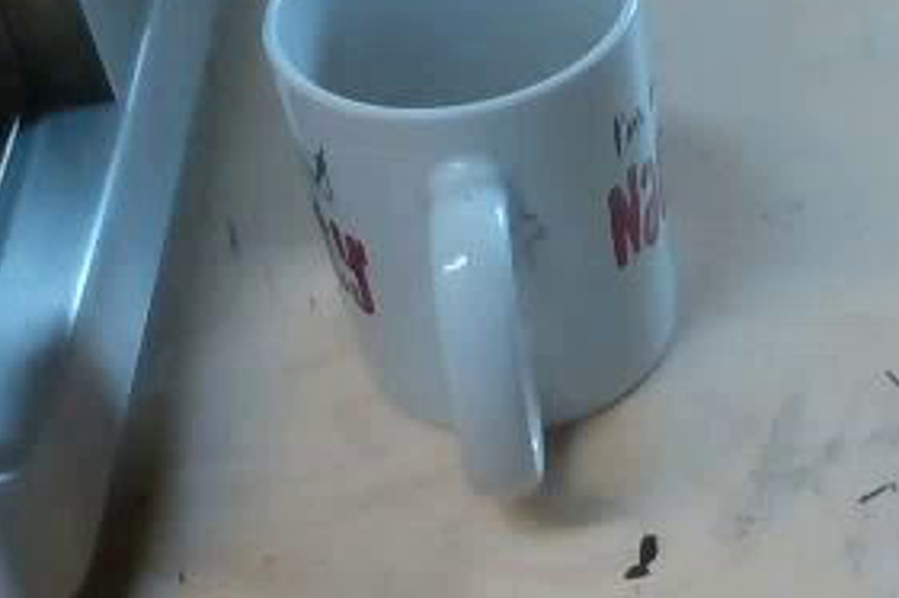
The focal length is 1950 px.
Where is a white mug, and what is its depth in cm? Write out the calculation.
Pixel: (459, 39)
Opposite edges: (326, 239), (654, 142)
Apparent size = sqrt((654 - 326)^2 + (239 - 142)^2) = 342 px
Real size ≈ 7.6 cm
Depth = focal length * real size / apparent size = 1950 * 7.6 / 342 = 43.3 cm
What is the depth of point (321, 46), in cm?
44.0
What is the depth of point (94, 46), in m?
0.471
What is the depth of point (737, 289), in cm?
49.8
